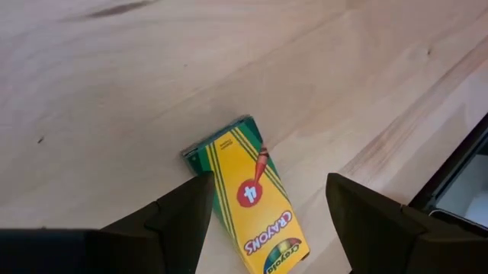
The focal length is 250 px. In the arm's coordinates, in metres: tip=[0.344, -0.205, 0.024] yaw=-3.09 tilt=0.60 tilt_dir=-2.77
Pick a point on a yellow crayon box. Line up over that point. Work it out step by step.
Yellow crayon box: pixel (247, 194)
Spot straight below the gripper: (244, 171)
Gap right in the image: about 0.001 m
Gap up in the image: about -0.013 m
Image right, in the arm's axes = (cos(yaw), sin(yaw)) = (cos(-3.09), sin(-3.09)) = (-0.999, -0.052)
Image up, in the arm's axes = (-sin(yaw), cos(yaw)) = (0.052, -0.999)
Move = gap right * image right + gap up * image up = 0.001 * (-0.999, -0.052) + (-0.013) * (0.052, -0.999) = (-0.002, 0.013) m
New position = tip + move = (0.344, -0.205) + (-0.002, 0.013) = (0.342, -0.192) m
Distance to move = sqrt((-0.002)^2 + 0.013^2) = 0.013 m
Already lined up (within 0.02 m)? 0.013 < 0.02, so yes
